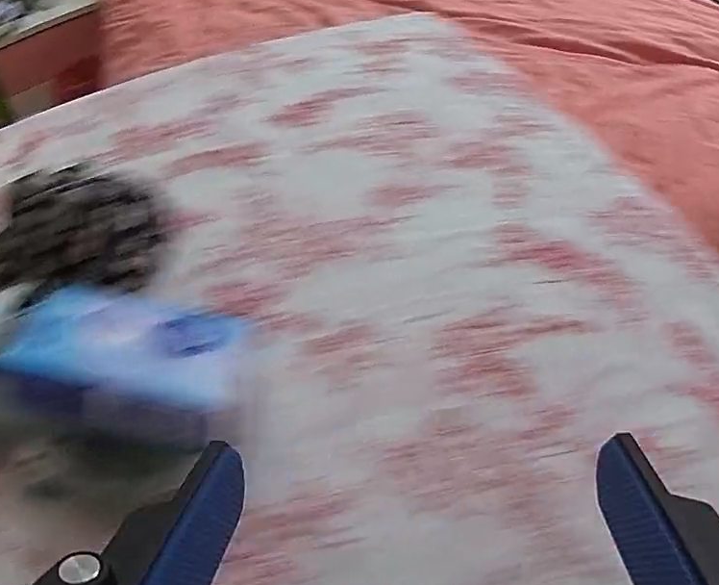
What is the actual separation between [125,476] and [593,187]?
23.9 cm

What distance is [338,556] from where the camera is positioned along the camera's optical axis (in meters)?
0.164

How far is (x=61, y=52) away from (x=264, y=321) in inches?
72.70

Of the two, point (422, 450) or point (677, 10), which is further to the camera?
point (677, 10)

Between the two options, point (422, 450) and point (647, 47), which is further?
point (647, 47)

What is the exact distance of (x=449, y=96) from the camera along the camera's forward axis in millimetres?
344

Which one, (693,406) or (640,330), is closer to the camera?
(693,406)

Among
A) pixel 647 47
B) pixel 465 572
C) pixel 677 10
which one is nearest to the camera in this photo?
pixel 465 572

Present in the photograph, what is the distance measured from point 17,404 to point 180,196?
148 mm

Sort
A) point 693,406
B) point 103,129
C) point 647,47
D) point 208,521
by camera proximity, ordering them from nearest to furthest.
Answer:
point 208,521
point 693,406
point 103,129
point 647,47

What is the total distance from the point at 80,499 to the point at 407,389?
0.123m

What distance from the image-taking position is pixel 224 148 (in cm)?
32.4

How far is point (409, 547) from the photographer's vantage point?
0.164 meters

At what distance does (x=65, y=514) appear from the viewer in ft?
0.585

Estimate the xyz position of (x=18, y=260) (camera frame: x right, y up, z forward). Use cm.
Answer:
(-14.8, 1.4, 22.6)

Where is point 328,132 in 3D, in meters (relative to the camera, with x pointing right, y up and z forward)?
(-0.018, 0.089, 0.324)

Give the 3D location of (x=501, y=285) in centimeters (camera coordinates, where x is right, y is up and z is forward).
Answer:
(5.7, 0.3, 23.3)

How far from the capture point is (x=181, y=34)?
3.795ft

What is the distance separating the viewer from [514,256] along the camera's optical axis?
243 mm

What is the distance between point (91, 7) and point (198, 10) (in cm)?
59.4

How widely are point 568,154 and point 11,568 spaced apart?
12.35 inches

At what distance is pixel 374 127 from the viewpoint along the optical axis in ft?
1.059

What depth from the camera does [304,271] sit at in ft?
0.814
